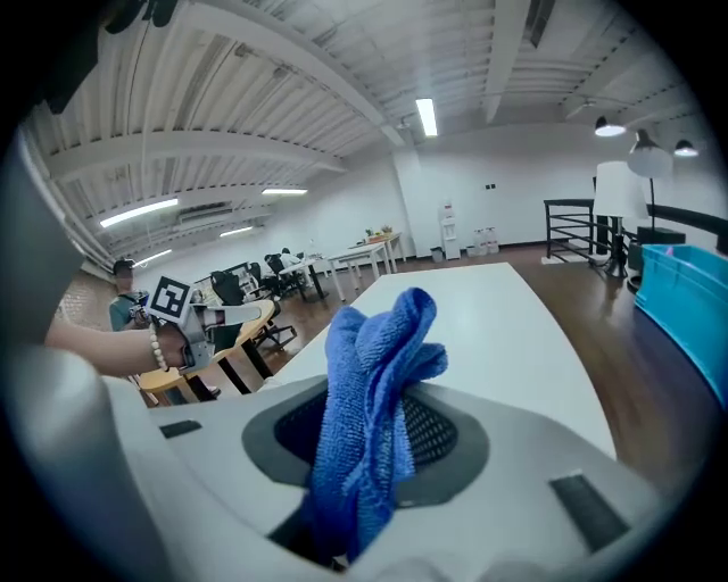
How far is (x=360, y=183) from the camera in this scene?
3.836m

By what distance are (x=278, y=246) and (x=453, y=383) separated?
644.1cm

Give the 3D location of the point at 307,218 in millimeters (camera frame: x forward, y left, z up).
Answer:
(4745, 1733, 2064)

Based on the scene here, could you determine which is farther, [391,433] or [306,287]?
[306,287]

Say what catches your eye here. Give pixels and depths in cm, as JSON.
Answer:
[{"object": "blue cloth", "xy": [371, 421], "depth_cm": 7.2}]

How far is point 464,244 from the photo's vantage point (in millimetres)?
3310

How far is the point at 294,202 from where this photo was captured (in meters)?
4.723

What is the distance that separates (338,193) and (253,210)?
2.890 metres

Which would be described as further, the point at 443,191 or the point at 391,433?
the point at 443,191

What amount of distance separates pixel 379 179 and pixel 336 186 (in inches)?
46.90

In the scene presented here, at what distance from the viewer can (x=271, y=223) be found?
5331 millimetres

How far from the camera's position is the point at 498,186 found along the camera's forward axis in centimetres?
260.3

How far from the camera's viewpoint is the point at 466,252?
3285 mm

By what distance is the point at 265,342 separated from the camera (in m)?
2.221

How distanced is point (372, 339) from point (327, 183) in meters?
5.053

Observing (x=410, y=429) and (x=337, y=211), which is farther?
(x=337, y=211)

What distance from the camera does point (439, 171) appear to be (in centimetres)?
296.4

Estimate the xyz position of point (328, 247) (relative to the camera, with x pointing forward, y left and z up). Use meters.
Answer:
(4.852, 1.101, 1.192)
